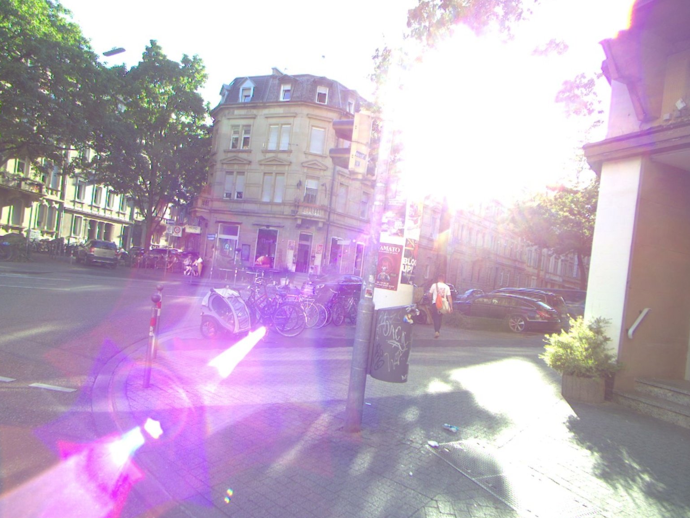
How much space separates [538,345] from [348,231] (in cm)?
2182

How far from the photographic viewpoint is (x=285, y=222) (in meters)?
31.2

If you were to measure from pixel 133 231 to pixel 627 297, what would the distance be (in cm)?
5490

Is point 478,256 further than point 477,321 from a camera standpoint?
Yes

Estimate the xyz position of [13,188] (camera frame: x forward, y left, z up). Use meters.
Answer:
(32.77, 25.47, 5.19)

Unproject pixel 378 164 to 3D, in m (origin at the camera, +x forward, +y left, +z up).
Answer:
(4.27, -0.31, 0.86)

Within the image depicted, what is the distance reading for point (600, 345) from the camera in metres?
5.95

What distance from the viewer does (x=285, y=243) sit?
3110 cm

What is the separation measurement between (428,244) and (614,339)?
37.8m

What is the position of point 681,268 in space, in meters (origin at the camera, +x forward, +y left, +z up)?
(6.34, -4.61, -0.13)

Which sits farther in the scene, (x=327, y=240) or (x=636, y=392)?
(x=327, y=240)

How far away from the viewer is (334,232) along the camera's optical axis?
3251 cm

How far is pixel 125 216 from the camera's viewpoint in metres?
50.3

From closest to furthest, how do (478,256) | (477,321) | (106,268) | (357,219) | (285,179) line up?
(477,321), (106,268), (285,179), (357,219), (478,256)

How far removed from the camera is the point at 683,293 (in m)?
6.39

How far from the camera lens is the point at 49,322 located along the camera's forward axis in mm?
7912

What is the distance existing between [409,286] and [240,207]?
904 inches

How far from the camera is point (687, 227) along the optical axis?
635 centimetres

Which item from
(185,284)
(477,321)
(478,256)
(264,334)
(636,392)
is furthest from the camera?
(478,256)

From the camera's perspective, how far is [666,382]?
5998 millimetres

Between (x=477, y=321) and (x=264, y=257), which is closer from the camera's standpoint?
(x=477, y=321)

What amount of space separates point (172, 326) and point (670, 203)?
9.01m

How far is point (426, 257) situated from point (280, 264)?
17.7 m
